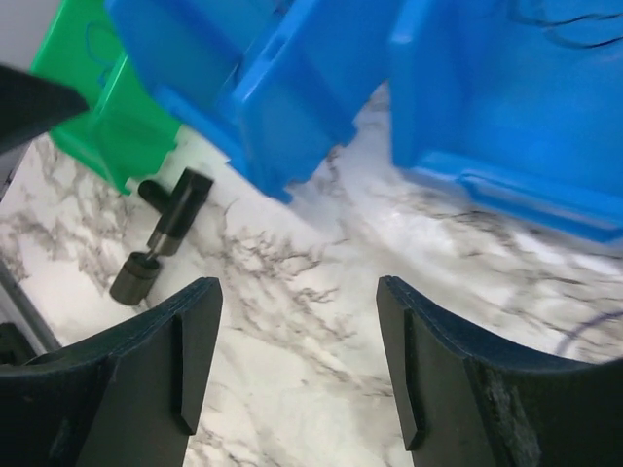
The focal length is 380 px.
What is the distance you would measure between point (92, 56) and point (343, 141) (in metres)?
0.262

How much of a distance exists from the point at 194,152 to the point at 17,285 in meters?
0.272

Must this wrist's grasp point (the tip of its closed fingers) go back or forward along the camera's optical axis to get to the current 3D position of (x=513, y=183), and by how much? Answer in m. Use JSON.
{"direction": "forward", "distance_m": 0.030}

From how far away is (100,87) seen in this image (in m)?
0.373

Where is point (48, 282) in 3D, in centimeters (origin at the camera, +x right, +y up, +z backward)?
(-28.2, -5.0, -40.0)

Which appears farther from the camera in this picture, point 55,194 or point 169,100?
point 55,194

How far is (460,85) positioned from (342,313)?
16.2 centimetres

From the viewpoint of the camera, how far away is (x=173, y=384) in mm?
99

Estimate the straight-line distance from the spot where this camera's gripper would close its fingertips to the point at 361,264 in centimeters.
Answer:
12.1

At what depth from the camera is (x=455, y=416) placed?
0.071 m

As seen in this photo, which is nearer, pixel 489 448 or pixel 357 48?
pixel 489 448

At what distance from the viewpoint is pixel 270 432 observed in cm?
27.3

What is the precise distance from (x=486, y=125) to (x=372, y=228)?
0.097 metres

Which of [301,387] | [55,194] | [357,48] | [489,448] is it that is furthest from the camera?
[55,194]

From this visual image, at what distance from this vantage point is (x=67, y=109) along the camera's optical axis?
20.8 cm

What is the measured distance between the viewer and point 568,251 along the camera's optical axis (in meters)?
0.215

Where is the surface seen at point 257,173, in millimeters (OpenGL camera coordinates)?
(-34, 37, -231)

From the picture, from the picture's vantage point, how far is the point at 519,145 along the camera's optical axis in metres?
0.230

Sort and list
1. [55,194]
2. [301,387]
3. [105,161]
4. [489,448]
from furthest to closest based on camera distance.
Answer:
[55,194]
[105,161]
[301,387]
[489,448]

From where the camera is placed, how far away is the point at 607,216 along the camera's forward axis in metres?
0.161

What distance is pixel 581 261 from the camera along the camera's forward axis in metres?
0.212

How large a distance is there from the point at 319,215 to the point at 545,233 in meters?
0.145

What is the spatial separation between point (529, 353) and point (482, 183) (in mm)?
130

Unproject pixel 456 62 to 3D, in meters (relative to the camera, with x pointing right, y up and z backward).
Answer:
(0.075, 0.091, -0.199)

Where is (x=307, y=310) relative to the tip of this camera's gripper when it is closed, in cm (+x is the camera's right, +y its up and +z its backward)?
(0.1, -3.4, -12.6)

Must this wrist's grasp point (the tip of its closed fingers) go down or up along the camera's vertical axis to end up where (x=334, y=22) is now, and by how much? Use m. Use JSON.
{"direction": "up", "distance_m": 0.128}

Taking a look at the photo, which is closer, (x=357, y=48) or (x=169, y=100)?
(x=357, y=48)
